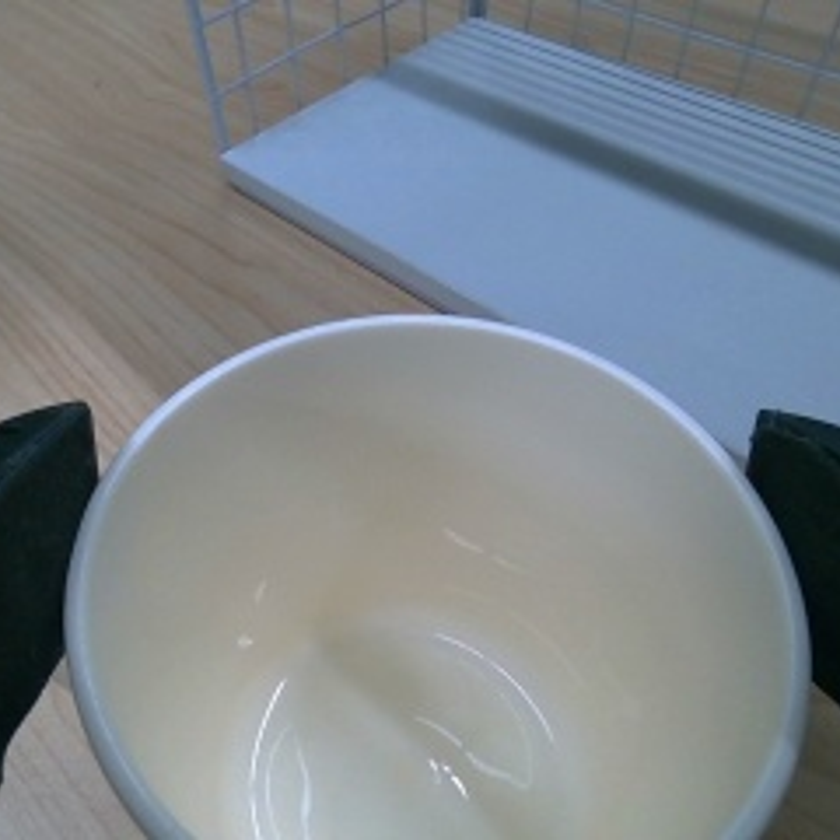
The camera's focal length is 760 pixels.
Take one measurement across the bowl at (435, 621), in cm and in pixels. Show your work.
True size: about 7.7 cm
Edges: (71, 577), (792, 577)
Size in pixels = 792 - 71 = 721 px
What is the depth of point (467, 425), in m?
0.113
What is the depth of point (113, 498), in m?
0.088
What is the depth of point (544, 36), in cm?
36.1
